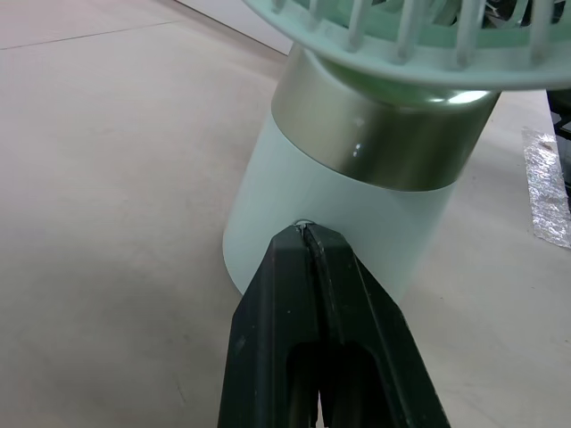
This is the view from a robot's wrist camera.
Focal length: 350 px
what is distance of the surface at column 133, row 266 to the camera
12.7cm.
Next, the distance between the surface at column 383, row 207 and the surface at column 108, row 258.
9.8cm.
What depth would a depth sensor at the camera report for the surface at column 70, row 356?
10.0cm.
